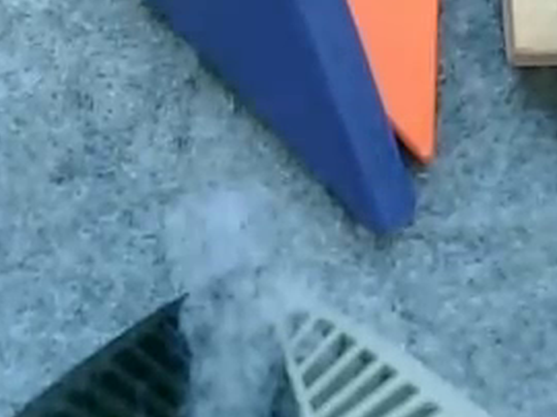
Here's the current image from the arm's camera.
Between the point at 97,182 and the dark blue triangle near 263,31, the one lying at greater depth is the point at 97,182.
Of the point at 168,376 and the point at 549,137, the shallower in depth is the point at 168,376.
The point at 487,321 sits 135 millimetres from the camera.
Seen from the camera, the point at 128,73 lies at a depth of 142 millimetres.
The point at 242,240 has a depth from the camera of 139 millimetres.
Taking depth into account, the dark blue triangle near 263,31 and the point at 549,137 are 46 millimetres apart.
